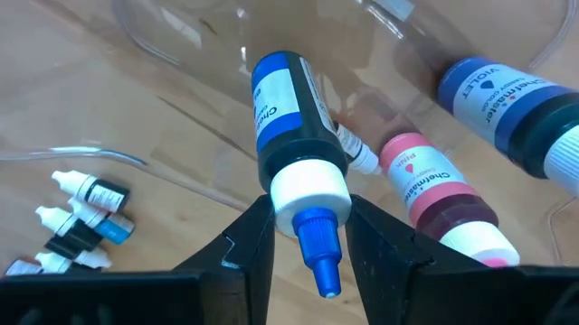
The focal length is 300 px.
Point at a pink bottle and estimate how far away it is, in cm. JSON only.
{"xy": [450, 215], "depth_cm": 13.5}
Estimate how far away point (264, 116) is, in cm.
12.3
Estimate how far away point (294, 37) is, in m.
0.167
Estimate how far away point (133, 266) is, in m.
0.264
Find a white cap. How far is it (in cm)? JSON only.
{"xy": [475, 238], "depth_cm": 12.3}
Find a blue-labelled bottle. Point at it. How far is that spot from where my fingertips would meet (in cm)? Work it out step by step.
Where the fingertips would meet: pixel (317, 212), depth ~ 10.9 cm
Blue-labelled bottle: pixel (302, 162), depth ~ 10.0 cm
Ahead = object depth - fingertip depth = 10.0 - 10.9 = -0.9 cm
Right of the fingertips ~ -0.6 cm
Down from the fingertips ~ -1.8 cm
Straight-line distance = sqrt(ahead**2 + right**2 + down**2) = sqrt((-0.9)**2 + (-0.6)**2 + (-1.8)**2) = 2.1 cm
